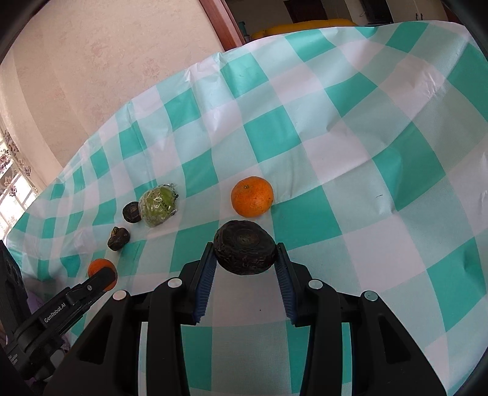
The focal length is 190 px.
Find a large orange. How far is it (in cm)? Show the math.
Location: (251, 197)
Endpoints: (232, 205), (272, 188)
Apparent span = sqrt((272 - 232)**2 + (205 - 188)**2) = 43 px
Actual span ~ 4.2 cm
Distance = focal length * actual span / apparent span = 190 * 4.2 / 43 = 18.6 cm
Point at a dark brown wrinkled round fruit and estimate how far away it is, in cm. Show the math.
Location: (244, 249)
Endpoints: (213, 247), (275, 247)
Apparent span = 275 - 213 = 62 px
Actual span ~ 3.8 cm
Distance = focal length * actual span / apparent span = 190 * 3.8 / 62 = 11.6 cm
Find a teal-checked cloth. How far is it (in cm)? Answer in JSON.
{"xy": [365, 127], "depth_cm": 14.7}
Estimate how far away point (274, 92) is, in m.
0.215
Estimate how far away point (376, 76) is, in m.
0.129
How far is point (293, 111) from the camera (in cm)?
20.4
